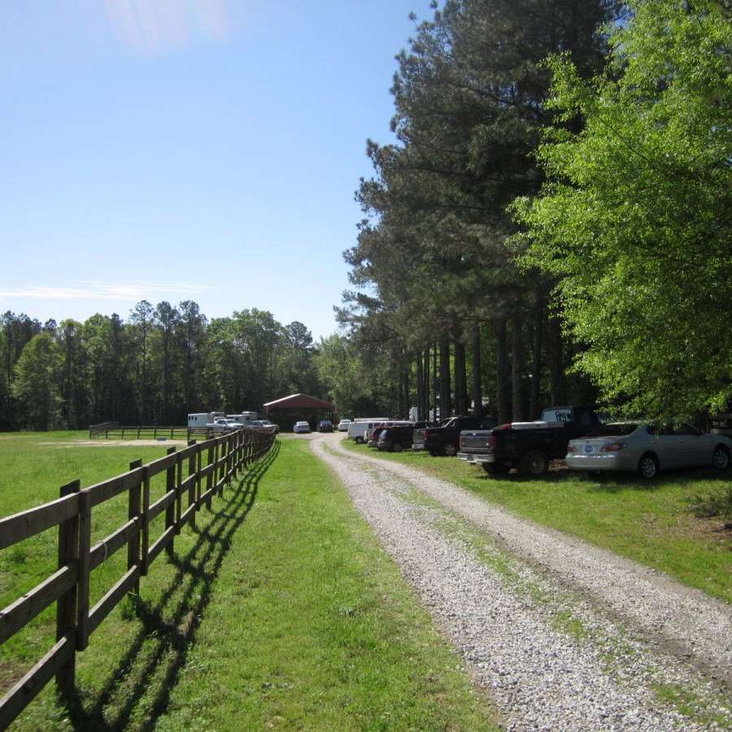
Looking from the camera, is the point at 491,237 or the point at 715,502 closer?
the point at 715,502

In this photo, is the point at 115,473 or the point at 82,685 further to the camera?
the point at 115,473

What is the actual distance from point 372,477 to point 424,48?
13237mm

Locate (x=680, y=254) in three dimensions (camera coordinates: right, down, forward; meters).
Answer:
(4.11, -1.45, 8.45)

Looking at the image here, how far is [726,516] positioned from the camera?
1048 cm

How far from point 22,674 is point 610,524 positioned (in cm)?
842

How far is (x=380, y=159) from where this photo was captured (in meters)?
21.2

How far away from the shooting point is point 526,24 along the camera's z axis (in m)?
17.6

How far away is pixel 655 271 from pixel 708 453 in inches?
365

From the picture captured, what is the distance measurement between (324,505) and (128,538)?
703cm

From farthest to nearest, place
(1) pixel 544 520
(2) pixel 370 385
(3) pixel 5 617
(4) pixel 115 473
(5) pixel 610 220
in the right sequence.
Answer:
(2) pixel 370 385, (4) pixel 115 473, (1) pixel 544 520, (5) pixel 610 220, (3) pixel 5 617

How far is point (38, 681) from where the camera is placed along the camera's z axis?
138 inches

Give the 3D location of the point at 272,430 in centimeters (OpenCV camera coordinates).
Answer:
(-538, 373, 3734)

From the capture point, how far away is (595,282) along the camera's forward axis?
9.90 metres

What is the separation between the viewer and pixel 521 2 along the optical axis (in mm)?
17516

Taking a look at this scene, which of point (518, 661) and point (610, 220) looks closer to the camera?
point (518, 661)

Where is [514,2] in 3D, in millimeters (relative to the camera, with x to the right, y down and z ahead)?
(4030, -9881, 17562)

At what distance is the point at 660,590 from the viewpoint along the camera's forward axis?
6.43 m

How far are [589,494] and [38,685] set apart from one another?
1172 cm

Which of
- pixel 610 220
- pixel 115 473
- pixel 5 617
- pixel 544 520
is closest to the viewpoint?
pixel 5 617

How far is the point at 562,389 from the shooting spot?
22.5m

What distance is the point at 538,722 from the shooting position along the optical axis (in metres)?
3.74

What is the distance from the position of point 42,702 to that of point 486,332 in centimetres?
3874
